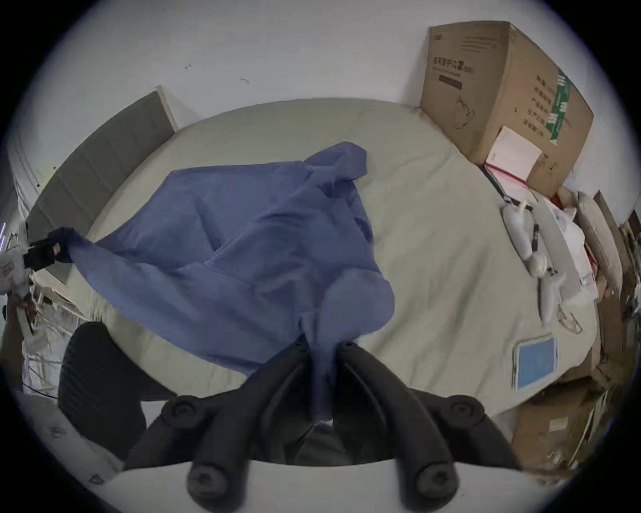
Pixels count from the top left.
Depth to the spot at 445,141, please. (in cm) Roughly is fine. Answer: 46 cm.
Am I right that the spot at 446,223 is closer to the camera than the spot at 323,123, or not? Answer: Yes.
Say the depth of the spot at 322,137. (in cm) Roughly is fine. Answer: 45 cm.
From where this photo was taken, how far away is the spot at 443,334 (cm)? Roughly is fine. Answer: 19 cm.
